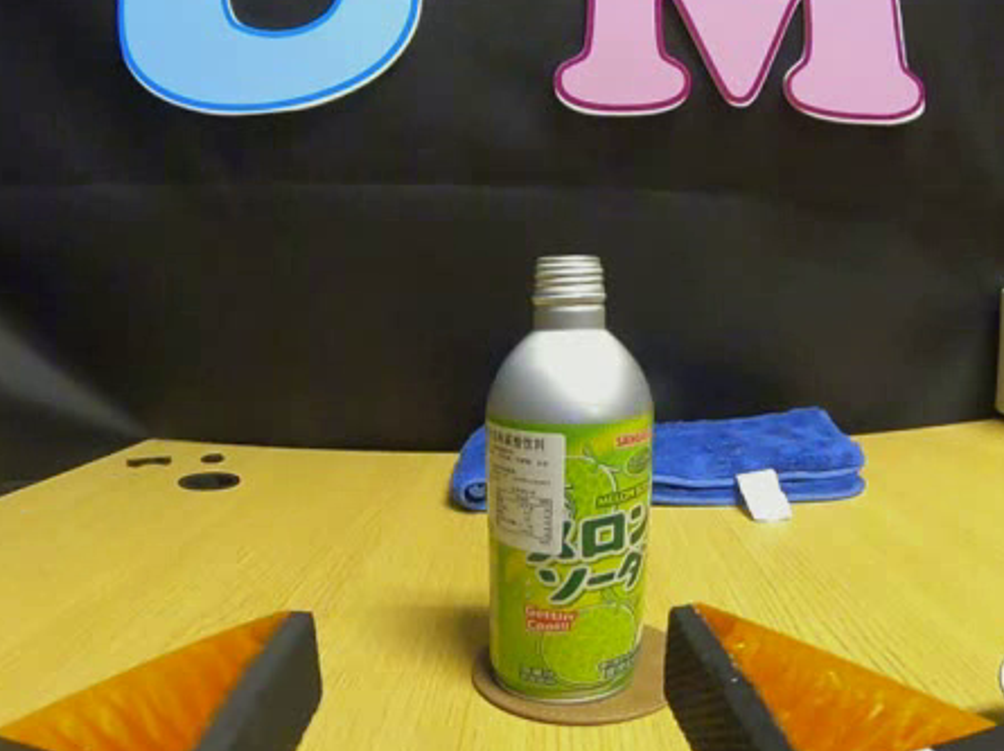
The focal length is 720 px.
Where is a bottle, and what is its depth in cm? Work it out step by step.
Position in the image: (565, 418)
Endpoints: (488, 478), (650, 478)
Apparent span = 650 - 488 = 162 px
Physical span ≈ 5.8 cm
Distance from the camera = focal length · physical span / apparent span = 720 · 5.8 / 162 = 25.8 cm
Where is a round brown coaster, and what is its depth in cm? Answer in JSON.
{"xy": [635, 700], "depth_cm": 24.1}
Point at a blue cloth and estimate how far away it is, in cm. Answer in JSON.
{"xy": [795, 440], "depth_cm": 55.5}
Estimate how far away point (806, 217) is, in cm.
60.2
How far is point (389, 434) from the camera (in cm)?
64.7
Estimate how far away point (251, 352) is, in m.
0.626
